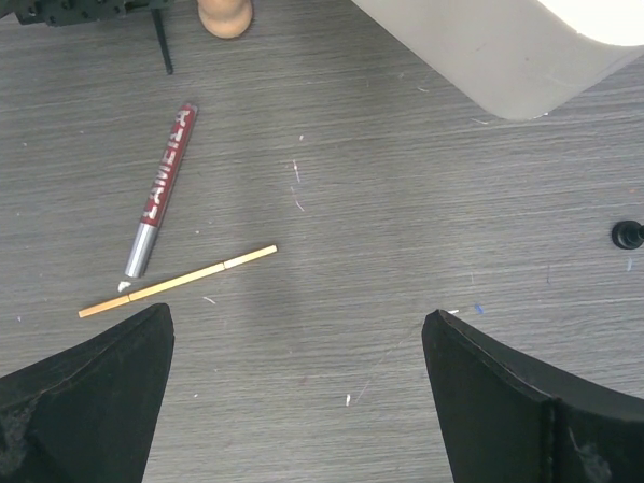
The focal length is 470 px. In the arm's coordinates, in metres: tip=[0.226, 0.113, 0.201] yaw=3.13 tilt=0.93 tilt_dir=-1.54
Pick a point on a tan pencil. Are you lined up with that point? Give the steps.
Tan pencil: at (169, 284)
Where the gripper would land, going straight down: (314, 304)
Gap right in the image ≈ -0.105 m
Gap up in the image ≈ 0.014 m
Image right, in the arm's axes = (cos(yaw), sin(yaw)) = (cos(3.13), sin(3.13)) = (-1.000, 0.012)
Image up, in the arm's axes = (-sin(yaw), cos(yaw)) = (-0.012, -1.000)
Move = gap right · image right + gap up · image up = -0.105 · (-1.000, 0.012) + 0.014 · (-0.012, -1.000) = (0.105, -0.015) m
Target = tip + move = (0.226, 0.113) + (0.105, -0.015) = (0.331, 0.098) m
Length of the move = √(0.105² + (-0.015)²) = 0.106 m
Lined up (within 0.02 m)? 0.106 ≥ 0.02, so no
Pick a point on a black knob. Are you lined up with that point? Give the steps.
Black knob: at (632, 233)
Where the gripper would land, going straight down: (314, 304)
Gap right in the image ≈ 0.223 m
Gap up in the image ≈ 0.050 m
Image right, in the arm's axes = (cos(yaw), sin(yaw)) = (cos(3.13), sin(3.13)) = (-1.000, 0.012)
Image up, in the arm's axes = (-sin(yaw), cos(yaw)) = (-0.012, -1.000)
Move = gap right · image right + gap up · image up = 0.223 · (-1.000, 0.012) + 0.050 · (-0.012, -1.000) = (-0.224, -0.047) m
Target = tip + move = (0.226, 0.113) + (-0.224, -0.047) = (0.002, 0.066) m
Length of the move = √((-0.224)² + (-0.047)²) = 0.229 m
Lined up (within 0.02 m)? 0.229 ≥ 0.02, so no
